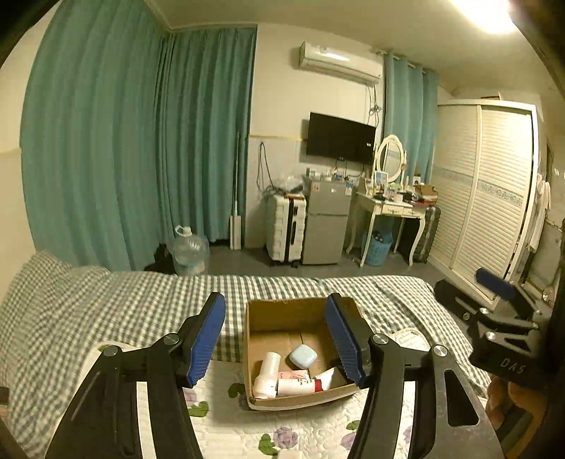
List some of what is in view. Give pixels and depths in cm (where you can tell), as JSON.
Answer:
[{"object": "open cardboard box", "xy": [268, 314], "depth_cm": 40.2}, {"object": "water jug", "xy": [187, 254]}, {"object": "white suitcase", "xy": [286, 230], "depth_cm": 181.4}, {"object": "vanity table", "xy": [388, 208], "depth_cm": 177.5}, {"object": "wardrobe", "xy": [484, 198]}, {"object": "grey checked bedspread", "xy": [106, 311], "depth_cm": 37.4}]

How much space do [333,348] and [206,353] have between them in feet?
1.326

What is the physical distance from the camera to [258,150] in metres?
1.923

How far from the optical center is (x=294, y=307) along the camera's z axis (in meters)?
0.402

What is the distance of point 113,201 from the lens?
1132 millimetres

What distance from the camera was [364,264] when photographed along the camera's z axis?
205.0cm

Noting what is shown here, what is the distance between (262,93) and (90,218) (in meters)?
1.771

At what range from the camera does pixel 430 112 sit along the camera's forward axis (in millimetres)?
1738

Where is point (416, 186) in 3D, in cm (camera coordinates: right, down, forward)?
(158.8, -61.8, 199.7)

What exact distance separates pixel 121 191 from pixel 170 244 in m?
0.565

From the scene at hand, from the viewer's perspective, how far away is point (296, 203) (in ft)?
5.641

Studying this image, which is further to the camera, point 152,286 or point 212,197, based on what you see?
point 212,197

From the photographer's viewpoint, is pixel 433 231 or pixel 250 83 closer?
pixel 250 83

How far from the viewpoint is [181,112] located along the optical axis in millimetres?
1674

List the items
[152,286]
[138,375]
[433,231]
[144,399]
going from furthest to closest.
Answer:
[433,231] → [152,286] → [144,399] → [138,375]

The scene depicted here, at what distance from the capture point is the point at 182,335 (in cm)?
7.9

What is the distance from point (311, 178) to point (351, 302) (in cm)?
151.9

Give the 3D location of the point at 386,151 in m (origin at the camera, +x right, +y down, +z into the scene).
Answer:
(1.174, -0.942, 1.919)
